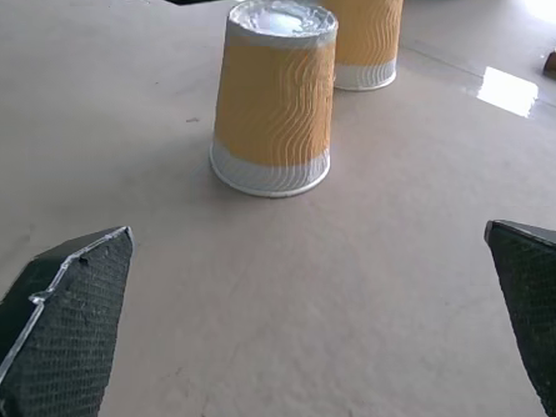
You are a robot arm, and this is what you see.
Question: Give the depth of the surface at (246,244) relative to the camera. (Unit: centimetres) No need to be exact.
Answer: About 24 centimetres

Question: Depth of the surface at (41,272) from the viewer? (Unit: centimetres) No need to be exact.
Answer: About 7 centimetres

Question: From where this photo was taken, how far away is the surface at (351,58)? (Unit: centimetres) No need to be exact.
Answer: About 35 centimetres

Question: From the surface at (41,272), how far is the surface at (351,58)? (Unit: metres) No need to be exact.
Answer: About 0.32 metres

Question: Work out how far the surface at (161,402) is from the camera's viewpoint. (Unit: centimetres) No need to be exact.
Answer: About 18 centimetres

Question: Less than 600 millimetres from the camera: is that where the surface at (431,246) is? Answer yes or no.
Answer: Yes

